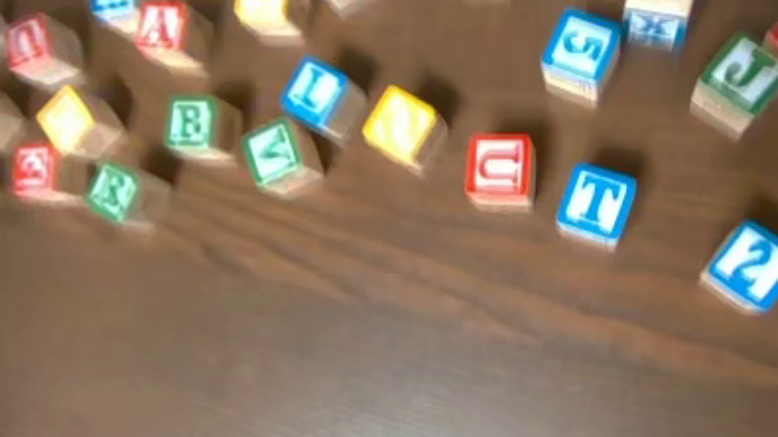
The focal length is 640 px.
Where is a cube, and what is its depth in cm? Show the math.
Position in the image: (753, 268)
Edges: (729, 302), (776, 237)
Span in pixels = sqrt((776 - 729)^2 + (302 - 237)^2) = 80 px
Real span: about 3.5 cm
Distance from the camera = focal length * real span / span in pixels = 640 * 3.5 / 80 = 28.0 cm
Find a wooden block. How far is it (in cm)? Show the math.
Position in the image: (741, 81)
Edges: (711, 123), (763, 51)
Span in pixels = sqrt((763 - 711)^2 + (123 - 51)^2) = 89 px
Real span: about 4.0 cm
Distance from the camera = focal length * real span / span in pixels = 640 * 4.0 / 89 = 28.8 cm
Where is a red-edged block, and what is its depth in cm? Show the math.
Position in the image: (499, 152)
Edges: (467, 172), (534, 172)
Span in pixels = 534 - 467 = 67 px
Real span: about 3.3 cm
Distance from the camera = focal length * real span / span in pixels = 640 * 3.3 / 67 = 31.5 cm
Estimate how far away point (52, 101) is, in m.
0.386
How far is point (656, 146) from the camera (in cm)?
32.4
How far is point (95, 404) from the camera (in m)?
0.392
